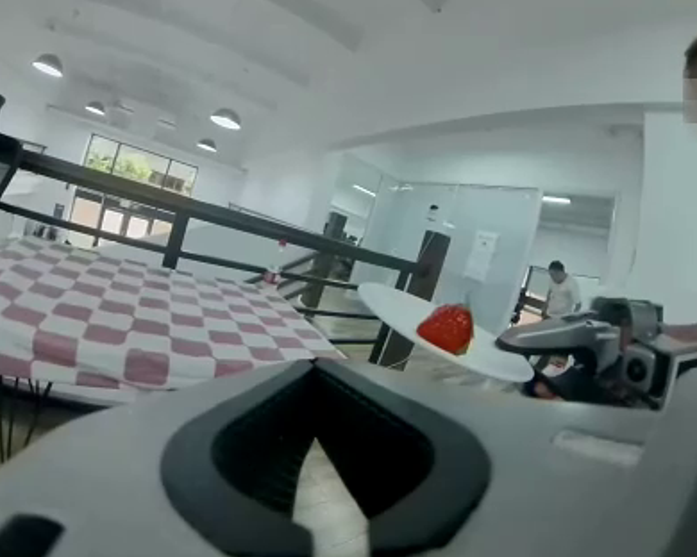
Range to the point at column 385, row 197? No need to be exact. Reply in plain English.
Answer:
About 510 cm from the camera.
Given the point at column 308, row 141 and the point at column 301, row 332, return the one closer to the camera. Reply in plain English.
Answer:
The point at column 301, row 332 is closest.
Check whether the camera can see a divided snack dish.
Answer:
no
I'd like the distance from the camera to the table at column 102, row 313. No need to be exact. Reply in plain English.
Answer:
49 cm, roughly.
